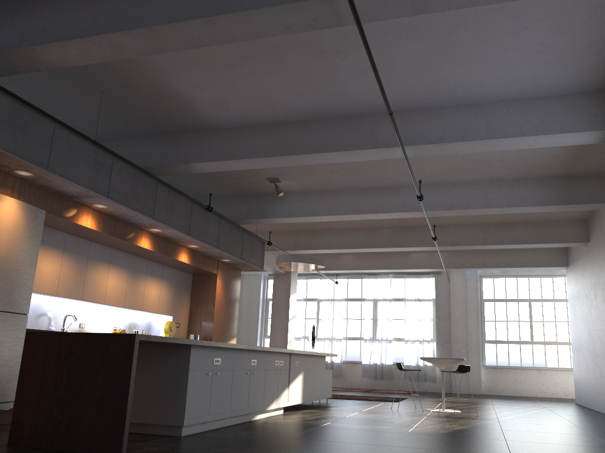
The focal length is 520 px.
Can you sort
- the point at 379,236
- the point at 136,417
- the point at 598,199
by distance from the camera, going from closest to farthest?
1. the point at 136,417
2. the point at 598,199
3. the point at 379,236

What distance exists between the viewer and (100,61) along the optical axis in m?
4.93

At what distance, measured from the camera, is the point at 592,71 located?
569cm

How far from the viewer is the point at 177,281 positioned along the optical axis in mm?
10067

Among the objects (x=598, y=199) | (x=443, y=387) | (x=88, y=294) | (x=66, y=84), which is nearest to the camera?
(x=66, y=84)

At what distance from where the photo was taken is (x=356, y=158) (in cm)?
702

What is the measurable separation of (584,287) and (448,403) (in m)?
4.04

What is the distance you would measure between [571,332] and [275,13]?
12.4 metres

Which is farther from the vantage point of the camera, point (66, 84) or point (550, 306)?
point (550, 306)

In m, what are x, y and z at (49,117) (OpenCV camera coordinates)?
(-2.99, -1.31, 5.67)

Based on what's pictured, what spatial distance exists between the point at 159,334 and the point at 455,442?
6.20 m

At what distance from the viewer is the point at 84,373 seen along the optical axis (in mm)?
4422

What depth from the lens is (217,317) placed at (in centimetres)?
1041

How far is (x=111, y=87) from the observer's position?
639cm

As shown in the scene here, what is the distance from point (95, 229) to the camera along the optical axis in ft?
23.5

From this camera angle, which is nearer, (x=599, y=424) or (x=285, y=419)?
(x=285, y=419)

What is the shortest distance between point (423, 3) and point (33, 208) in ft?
15.9

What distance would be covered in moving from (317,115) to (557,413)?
7284 mm

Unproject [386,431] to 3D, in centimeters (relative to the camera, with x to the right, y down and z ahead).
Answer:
(75, 234, 631)

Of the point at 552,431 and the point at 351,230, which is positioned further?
the point at 351,230

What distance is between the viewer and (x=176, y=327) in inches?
393

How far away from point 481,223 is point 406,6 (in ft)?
27.8

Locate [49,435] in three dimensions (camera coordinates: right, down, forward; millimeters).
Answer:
(-2301, 1651, 4374)
